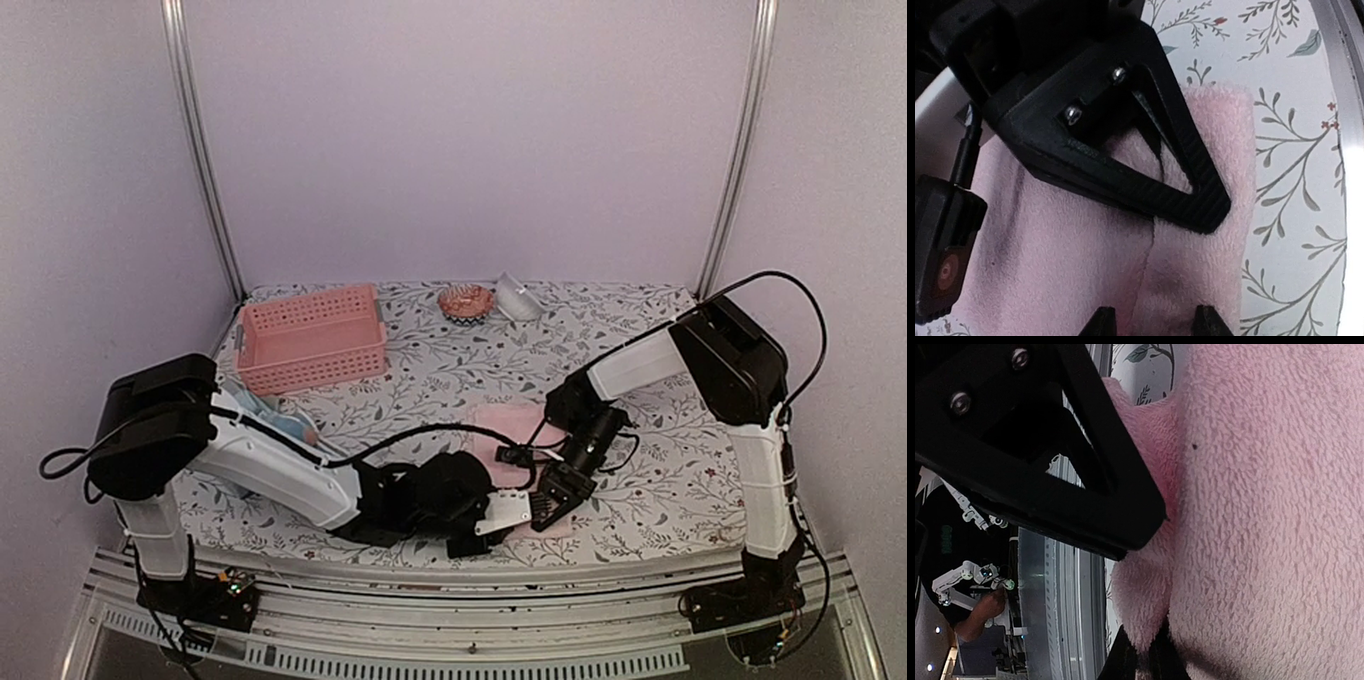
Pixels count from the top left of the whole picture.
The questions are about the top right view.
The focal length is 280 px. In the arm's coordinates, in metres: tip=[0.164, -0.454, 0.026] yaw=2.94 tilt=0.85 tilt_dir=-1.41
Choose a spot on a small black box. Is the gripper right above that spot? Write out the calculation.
Small black box: at (933, 247)
Going straight down, the gripper lands at: (1166, 314)
Error right in the picture ~ -0.053 m
Error up in the picture ~ 0.020 m
Picture right, in the arm's axes = (cos(yaw), sin(yaw)) = (cos(2.94), sin(2.94)) = (-0.980, 0.200)
Picture up, in the arm's axes = (-sin(yaw), cos(yaw)) = (-0.200, -0.980)
Move = error right * picture right + error up * picture up = -0.053 * (-0.980, 0.200) + 0.020 * (-0.200, -0.980) = (0.048, -0.030) m
New position = tip + move = (0.164, -0.454) + (0.048, -0.030) = (0.212, -0.484) m
Length of the move = sqrt(0.048**2 + (-0.030)**2) = 0.057 m
Lined up (within 0.02 m)? 0.057 >= 0.02, so no
